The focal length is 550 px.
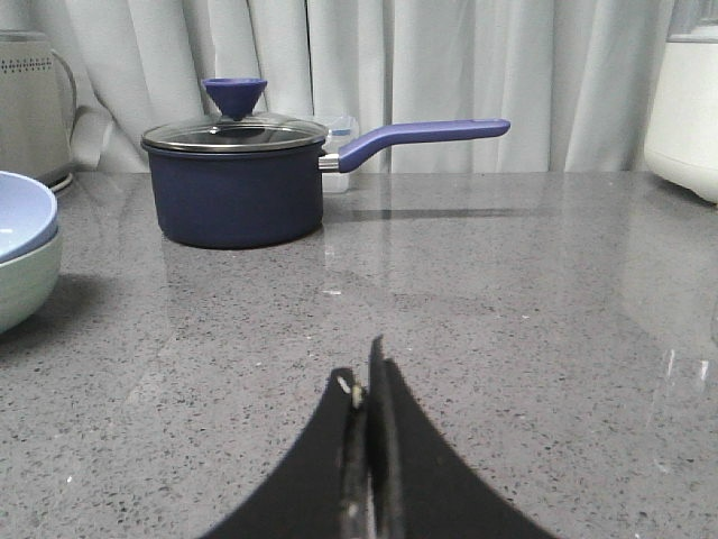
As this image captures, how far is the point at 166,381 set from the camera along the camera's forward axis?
29.8 cm

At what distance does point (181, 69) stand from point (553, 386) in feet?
2.002

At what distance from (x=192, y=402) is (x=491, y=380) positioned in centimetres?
15.6

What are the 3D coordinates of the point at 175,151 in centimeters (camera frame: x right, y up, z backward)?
(-14.6, 8.5, -45.0)

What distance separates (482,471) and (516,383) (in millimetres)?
71

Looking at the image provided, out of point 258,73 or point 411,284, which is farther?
point 258,73

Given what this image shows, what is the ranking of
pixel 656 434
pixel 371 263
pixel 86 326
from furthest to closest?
pixel 371 263
pixel 86 326
pixel 656 434

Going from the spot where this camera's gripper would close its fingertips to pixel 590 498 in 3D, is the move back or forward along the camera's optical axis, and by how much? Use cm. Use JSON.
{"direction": "forward", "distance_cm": 10.3}

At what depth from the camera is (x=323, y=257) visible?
1.526ft

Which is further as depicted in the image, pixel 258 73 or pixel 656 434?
pixel 258 73

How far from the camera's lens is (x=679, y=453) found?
24.2cm

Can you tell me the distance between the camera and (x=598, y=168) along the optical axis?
75.3 centimetres

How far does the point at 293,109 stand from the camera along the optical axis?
72.8cm

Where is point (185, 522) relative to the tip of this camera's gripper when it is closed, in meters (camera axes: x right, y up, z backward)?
(-0.067, -0.069, -0.094)

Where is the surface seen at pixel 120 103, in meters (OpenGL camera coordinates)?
(-0.319, 0.207, -0.756)

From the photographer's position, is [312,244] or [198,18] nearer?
[312,244]

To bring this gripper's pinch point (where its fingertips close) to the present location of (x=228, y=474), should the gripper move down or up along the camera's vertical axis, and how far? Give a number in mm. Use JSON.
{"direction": "down", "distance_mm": 60}

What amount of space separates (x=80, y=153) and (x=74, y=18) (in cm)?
18.5

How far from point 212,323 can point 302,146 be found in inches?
7.26

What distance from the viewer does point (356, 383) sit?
0.106 metres

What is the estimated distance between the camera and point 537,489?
8.84 inches

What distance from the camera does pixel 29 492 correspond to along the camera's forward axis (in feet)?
0.740

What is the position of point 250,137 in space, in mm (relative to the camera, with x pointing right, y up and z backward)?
(-88, 99, -462)

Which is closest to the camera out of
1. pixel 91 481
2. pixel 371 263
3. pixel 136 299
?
pixel 91 481

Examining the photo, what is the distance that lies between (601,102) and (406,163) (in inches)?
10.14

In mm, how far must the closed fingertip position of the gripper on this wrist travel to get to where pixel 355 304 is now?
264

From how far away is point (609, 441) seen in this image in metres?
0.250
